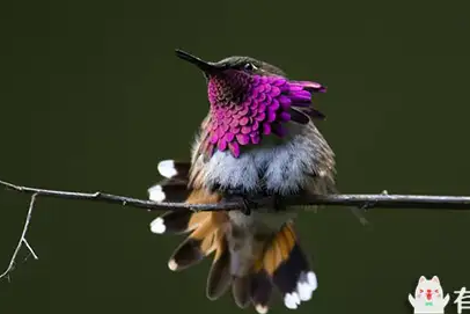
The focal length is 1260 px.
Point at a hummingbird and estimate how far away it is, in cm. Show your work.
Position in the image: (245, 173)
Edge pixels: (241, 307), (255, 59)
Span in pixels = √((255 − 241)² + (307 − 59)²) = 248 px
Physical span ≈ 6.0 cm
Distance = focal length × physical span ÷ span in pixels = 1260 × 6.0 ÷ 248 = 30.5 cm
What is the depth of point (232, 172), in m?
0.30
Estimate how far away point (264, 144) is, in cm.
29.8
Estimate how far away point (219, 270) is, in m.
0.34
